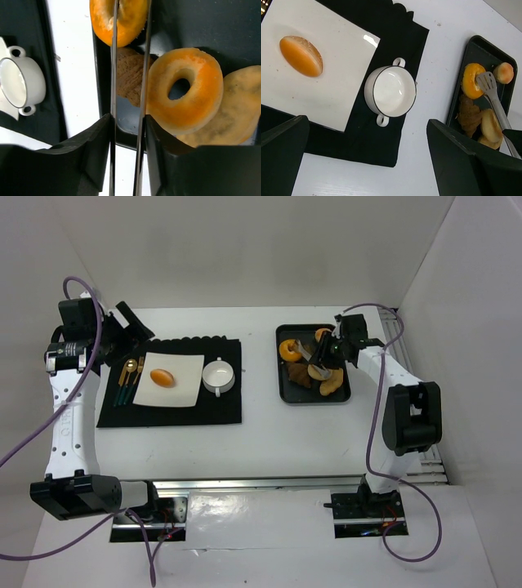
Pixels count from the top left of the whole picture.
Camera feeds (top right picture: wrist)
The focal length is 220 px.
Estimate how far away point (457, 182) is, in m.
0.10
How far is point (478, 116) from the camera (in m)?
0.58
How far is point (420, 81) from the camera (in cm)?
54.9
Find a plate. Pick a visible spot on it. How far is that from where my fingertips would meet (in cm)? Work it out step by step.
Where the fingertips would meet: pixel (366, 121), depth ≈ 14.9 cm
Plate: pixel (339, 39), depth ≈ 43.2 cm
Ahead = object depth - fingertip depth = 43.2 - 14.9 = 28.3 cm
Right of the fingertips ≈ -6.5 cm
Down from the fingertips ≈ -13.0 cm
Distance = √(ahead² + right² + down²) = √(28.3² + (-6.5)² + (-13.0)²) = 31.8 cm
